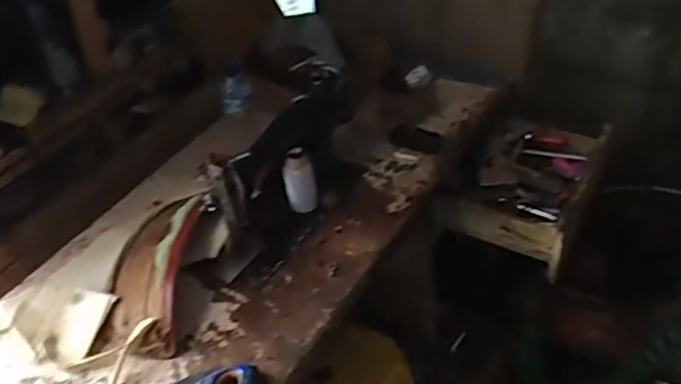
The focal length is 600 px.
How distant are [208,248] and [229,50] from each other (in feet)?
2.142

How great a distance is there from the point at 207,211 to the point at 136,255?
0.139 meters

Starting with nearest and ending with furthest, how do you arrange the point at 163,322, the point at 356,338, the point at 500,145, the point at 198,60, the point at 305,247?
the point at 163,322, the point at 305,247, the point at 356,338, the point at 500,145, the point at 198,60

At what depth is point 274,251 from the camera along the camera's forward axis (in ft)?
3.593

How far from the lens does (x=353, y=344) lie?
1.184 meters

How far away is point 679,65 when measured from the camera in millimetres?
1267

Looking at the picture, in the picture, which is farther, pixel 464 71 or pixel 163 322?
pixel 464 71

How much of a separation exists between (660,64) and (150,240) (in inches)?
43.10

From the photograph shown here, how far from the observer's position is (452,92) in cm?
138.1

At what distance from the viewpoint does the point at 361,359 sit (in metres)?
1.184

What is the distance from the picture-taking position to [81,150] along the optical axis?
4.353 ft

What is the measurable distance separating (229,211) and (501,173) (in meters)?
0.586

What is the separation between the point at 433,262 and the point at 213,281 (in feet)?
1.970

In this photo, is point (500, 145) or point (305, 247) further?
point (500, 145)

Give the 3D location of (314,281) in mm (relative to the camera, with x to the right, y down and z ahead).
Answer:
(-44, 150, 1015)

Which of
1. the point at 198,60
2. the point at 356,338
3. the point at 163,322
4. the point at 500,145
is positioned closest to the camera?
the point at 163,322

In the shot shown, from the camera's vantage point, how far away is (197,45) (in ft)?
4.766

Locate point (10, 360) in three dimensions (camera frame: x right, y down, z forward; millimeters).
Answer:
(-528, 270, 962)

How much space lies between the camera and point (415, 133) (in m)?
1.258

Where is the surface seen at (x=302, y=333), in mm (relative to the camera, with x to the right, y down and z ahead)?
(-58, 218, 931)

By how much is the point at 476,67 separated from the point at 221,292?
0.830 meters

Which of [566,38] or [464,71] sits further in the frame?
[464,71]

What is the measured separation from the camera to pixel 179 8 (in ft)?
4.645
